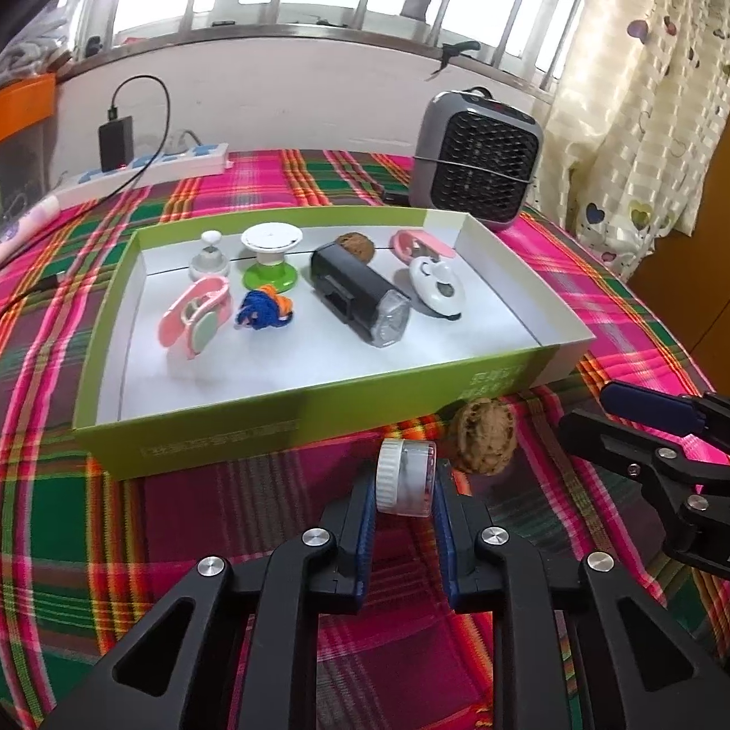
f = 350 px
The walnut @ (482, 429) is roughly 0.026 metres across.
Ranking the walnut @ (482, 429) and the white power strip @ (201, 160) by depth, the farther comes out as the white power strip.
The vector from the green box @ (182, 437) to the white power strip @ (201, 160) has a length of 0.365 metres.
